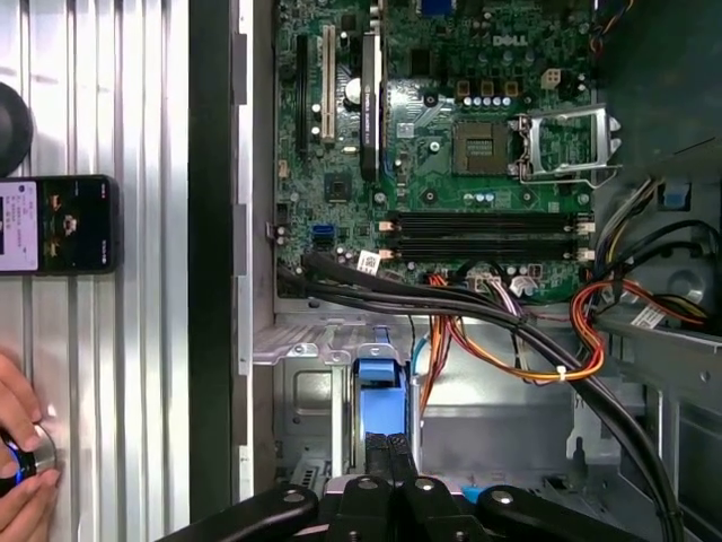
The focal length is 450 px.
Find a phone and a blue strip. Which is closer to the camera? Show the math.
Phone: at (56, 225), depth ~ 35.8 cm
Blue strip: at (378, 394), depth ~ 20.8 cm
Compare the depths: 20.8 < 35.8
Closer: blue strip
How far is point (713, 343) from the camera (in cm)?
21.5
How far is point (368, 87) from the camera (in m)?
0.275
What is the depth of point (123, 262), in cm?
37.0
